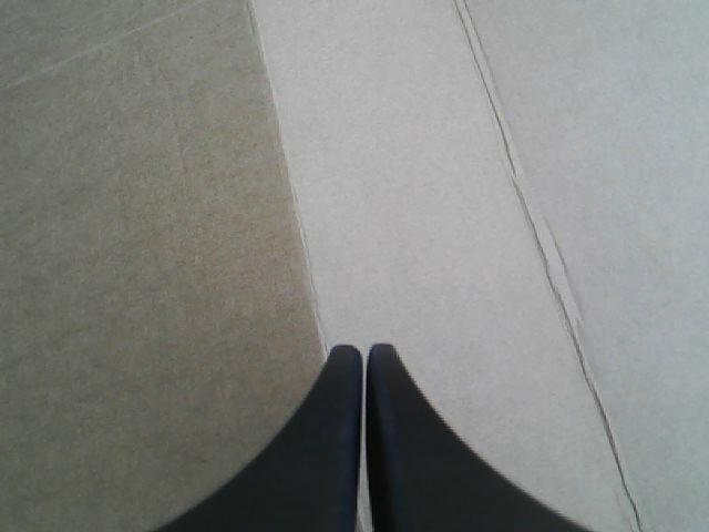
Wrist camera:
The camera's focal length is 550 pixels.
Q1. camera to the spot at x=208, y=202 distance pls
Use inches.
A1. Depth: 10 in.

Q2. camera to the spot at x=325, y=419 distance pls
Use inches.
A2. Depth: 3 in.

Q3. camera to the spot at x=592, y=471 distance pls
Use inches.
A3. Depth: 8 in.

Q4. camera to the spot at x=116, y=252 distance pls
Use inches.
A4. Depth: 10 in.

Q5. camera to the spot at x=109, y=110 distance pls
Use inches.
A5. Depth: 11 in.

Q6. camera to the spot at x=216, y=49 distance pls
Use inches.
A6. Depth: 11 in.

